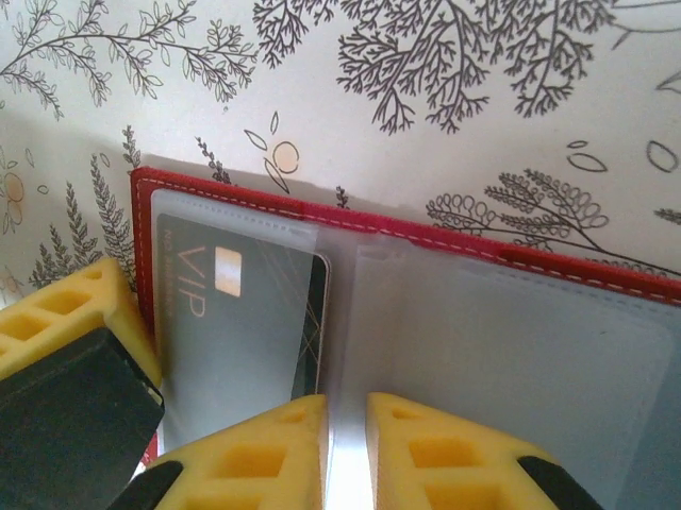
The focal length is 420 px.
Question: Find the distance between the red wallet at x=426, y=228 and the camera.
1. 1.8 centimetres
2. 3.9 centimetres
3. 8.4 centimetres
Answer: 3

Question: How much farther than pixel x=424, y=424 is pixel x=108, y=28 from the camera?
1. 4.2 centimetres
2. 2.0 centimetres
3. 0.4 centimetres
4. 0.9 centimetres
Answer: 1

Question: What's the depth of pixel x=462, y=355 in this frame?
1. 8.5 centimetres
2. 4.9 centimetres
Answer: 1

